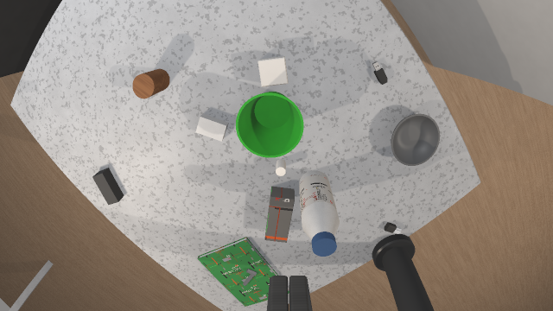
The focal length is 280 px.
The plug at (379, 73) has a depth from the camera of 38.4 cm.
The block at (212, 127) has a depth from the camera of 42.0 cm.
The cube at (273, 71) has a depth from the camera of 36.5 cm.
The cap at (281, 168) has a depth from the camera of 42.8 cm.
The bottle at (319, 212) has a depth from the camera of 35.5 cm.
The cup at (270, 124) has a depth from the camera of 42.9 cm.
